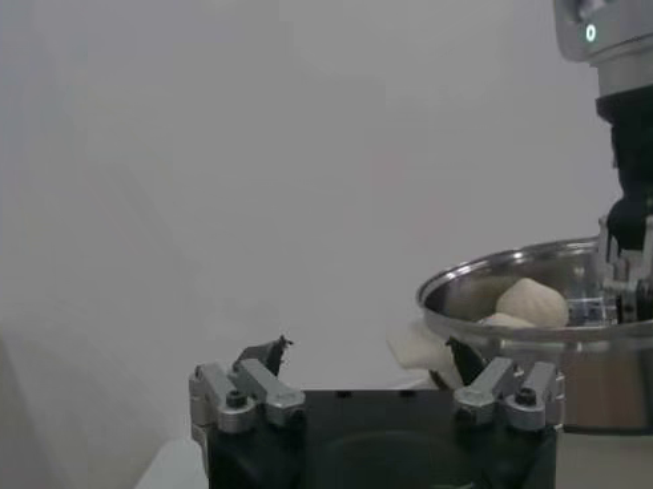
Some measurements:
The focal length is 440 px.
Check: the spot at (x=520, y=362) nearer than 0.4 m to camera? Reply YES or NO.
YES

Compare the depth of the spot at (x=117, y=186) and the spot at (x=643, y=461). Which is farther?
the spot at (x=117, y=186)

quick q: the spot at (x=35, y=443) under 1 m from the cam? Reply YES or NO.
YES

Could you check if the spot at (x=428, y=223) is closer to the camera than 1 m? Reply YES or NO.
YES

Verify: the spot at (x=410, y=358) has smaller depth from the camera than the spot at (x=279, y=166). Reply YES or NO.
YES

How far is the spot at (x=279, y=166) to the spot at (x=520, y=362)? (in metres) No need to be exact.
0.48 m

